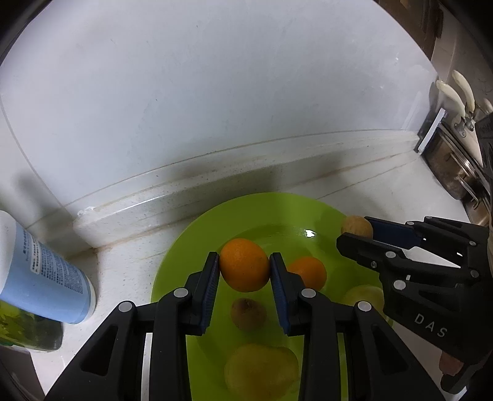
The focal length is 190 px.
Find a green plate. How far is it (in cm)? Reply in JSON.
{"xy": [295, 226], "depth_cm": 18.2}
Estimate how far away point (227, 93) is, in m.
0.120
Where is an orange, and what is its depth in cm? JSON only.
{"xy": [243, 262], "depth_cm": 10.5}
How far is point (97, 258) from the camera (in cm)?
15.6
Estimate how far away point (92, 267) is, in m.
0.149
